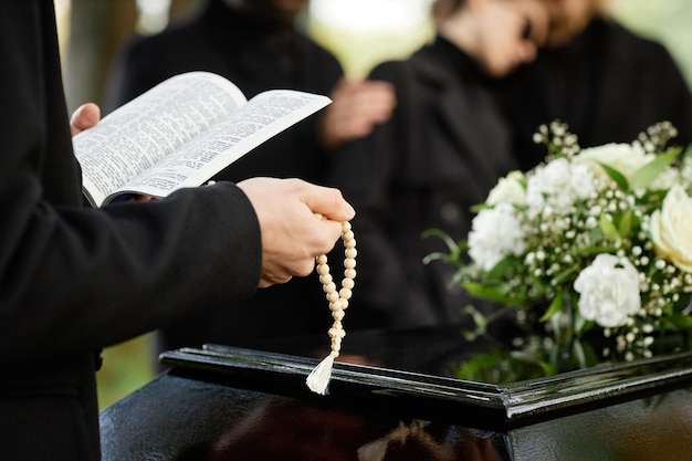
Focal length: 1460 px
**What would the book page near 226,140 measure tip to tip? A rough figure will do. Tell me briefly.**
Probably 0.2m.

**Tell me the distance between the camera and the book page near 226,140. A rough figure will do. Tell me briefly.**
That's 1.2m.

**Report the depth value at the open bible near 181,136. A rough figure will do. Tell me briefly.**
Roughly 1.4m.

